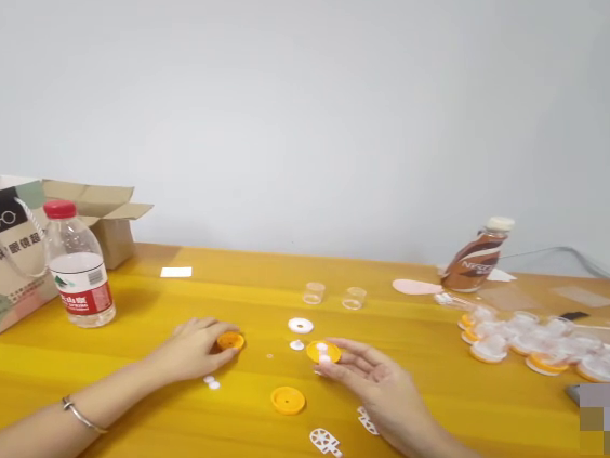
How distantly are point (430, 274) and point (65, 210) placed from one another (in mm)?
626

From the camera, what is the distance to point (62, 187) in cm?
59.7

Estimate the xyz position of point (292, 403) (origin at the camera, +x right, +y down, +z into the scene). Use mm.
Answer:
(-10, 239, 329)

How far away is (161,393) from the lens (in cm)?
31.0

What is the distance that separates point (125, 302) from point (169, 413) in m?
0.248

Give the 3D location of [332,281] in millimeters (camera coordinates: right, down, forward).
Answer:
(46, 126, 623)

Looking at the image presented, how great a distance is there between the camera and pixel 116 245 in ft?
1.834

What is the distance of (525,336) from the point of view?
0.499 metres

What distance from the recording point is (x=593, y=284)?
2.473ft

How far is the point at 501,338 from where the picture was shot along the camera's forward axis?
1.520 feet

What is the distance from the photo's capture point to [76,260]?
36.5 cm

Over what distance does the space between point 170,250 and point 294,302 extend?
1.040 feet

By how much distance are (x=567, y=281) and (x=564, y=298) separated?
0.090 m

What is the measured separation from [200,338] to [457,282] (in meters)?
0.475

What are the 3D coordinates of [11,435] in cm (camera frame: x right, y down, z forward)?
(-21.6, 20.5, 18.6)

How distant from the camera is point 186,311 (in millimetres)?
470

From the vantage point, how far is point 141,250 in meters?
0.667

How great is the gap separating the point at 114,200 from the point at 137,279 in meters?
0.212
